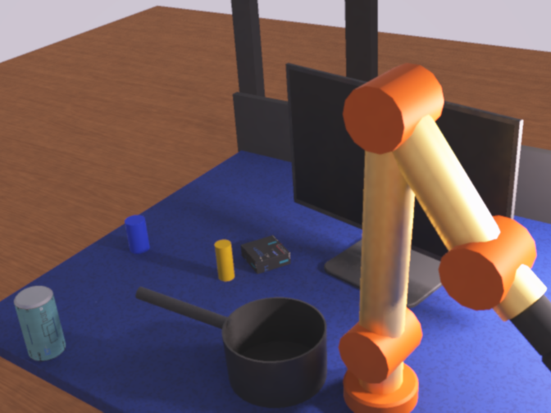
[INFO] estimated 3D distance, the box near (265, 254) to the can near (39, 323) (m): 0.47
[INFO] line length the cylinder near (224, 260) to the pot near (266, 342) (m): 0.22
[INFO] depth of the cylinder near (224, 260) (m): 1.51
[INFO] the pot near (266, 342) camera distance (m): 1.35
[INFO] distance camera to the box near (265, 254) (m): 1.56
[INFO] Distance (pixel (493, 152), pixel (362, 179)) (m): 0.30
